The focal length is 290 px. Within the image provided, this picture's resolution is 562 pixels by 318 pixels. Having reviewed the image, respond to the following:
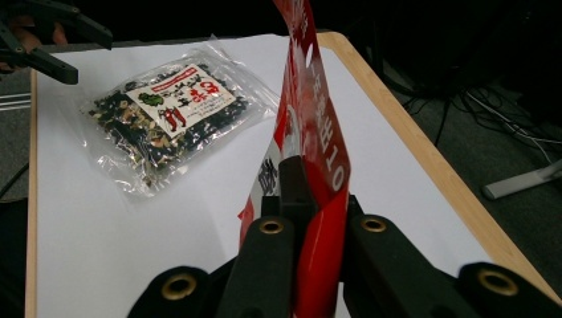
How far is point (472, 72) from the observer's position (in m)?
1.524

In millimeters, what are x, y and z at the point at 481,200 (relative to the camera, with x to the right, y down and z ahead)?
(926, 192, 1318)

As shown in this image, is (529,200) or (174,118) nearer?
(174,118)

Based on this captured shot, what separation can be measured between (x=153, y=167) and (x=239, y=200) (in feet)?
0.375

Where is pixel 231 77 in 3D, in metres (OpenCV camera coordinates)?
(-0.081, -0.134, 0.472)

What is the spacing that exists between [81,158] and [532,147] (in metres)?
2.048

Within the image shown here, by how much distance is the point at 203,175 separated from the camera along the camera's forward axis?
0.376 meters

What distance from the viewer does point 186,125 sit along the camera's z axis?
0.392 m

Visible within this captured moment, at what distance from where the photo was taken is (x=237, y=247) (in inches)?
12.92

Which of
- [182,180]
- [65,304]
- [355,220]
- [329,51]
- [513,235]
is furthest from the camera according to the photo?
[513,235]

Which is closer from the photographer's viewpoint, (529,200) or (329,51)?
(329,51)

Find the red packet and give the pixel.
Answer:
[312,100]

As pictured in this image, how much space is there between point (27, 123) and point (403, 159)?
1356mm

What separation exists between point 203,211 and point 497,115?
6.312 feet

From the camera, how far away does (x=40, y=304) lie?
0.902ft

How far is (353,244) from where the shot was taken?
0.070 metres

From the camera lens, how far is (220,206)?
0.358 m

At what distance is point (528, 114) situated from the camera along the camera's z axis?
173.2 cm
